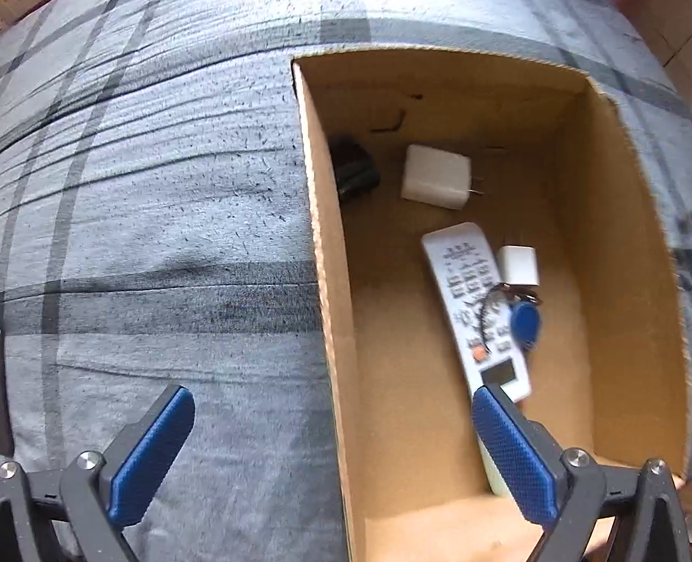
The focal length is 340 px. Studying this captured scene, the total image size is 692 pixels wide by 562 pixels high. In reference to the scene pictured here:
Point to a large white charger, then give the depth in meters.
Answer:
[435, 176], 0.235 meters

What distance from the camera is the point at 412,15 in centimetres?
31.3

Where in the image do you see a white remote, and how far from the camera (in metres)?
(467, 289), 0.218 metres

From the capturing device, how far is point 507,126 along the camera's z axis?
23.1 centimetres

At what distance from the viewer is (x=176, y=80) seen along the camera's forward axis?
0.30 meters

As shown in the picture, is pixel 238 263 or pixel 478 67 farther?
pixel 238 263

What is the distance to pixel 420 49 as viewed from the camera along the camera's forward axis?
16.1 centimetres

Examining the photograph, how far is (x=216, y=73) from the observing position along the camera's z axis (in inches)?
11.63

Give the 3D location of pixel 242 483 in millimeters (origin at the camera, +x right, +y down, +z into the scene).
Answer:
(-75, 147, 204)

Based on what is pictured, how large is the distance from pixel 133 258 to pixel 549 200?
0.37m

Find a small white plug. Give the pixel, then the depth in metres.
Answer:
(517, 263), 0.220 metres

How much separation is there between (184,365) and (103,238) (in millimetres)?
153

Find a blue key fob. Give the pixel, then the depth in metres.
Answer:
(526,321), 0.212 metres

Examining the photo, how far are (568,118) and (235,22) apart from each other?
392 mm

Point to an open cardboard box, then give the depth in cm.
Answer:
[330, 328], 12.5 cm

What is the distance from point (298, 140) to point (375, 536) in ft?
1.02

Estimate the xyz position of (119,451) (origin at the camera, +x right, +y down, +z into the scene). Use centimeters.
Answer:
(-5.9, 4.5, 6.5)

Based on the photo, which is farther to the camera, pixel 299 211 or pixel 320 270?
pixel 299 211

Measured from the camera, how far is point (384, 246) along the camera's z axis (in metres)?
0.25

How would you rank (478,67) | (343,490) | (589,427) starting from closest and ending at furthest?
(343,490), (478,67), (589,427)

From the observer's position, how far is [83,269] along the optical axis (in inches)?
9.69

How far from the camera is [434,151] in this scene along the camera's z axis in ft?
0.79
